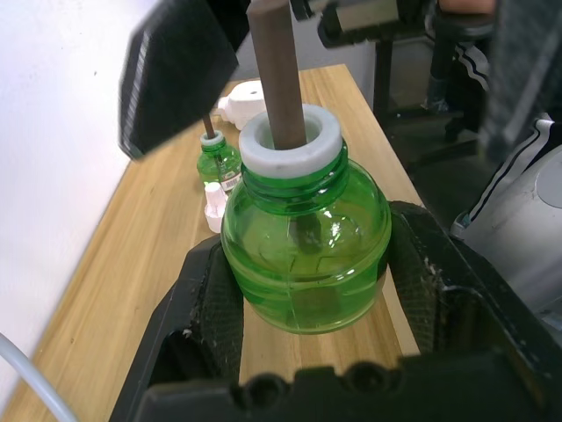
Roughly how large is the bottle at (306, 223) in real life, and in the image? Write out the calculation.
Physical size ≈ 5.7 cm
Endpoints: (290, 332), (324, 108)
Size in the image = √((324 − 290)² + (332 − 108)²) = 227 px
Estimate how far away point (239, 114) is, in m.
0.42
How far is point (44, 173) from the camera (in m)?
0.28
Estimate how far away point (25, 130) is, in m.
0.27
